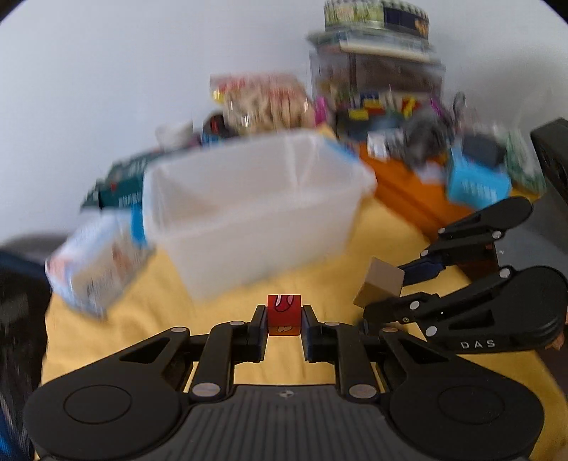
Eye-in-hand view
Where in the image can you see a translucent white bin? 256,241
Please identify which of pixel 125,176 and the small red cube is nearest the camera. The small red cube.
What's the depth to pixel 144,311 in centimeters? 31.5 centimeters.
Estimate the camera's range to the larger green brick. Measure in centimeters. Not in view.
